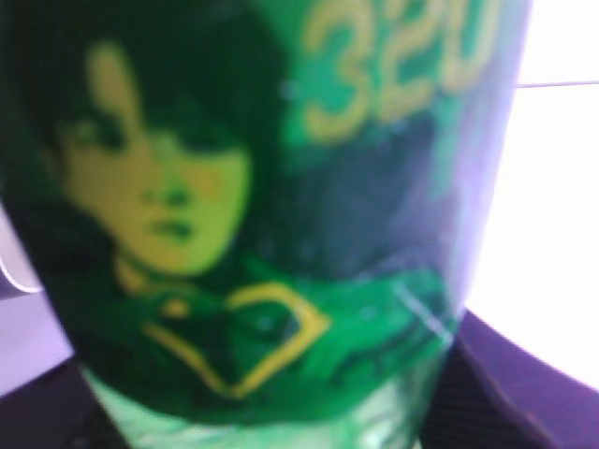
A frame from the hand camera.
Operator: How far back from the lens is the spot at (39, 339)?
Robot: 0.362 metres.
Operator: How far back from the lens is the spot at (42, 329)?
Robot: 0.368 metres.
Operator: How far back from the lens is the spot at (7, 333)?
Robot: 0.324 metres.
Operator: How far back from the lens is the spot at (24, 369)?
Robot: 0.339 metres.
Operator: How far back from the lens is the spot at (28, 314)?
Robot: 0.352 metres.
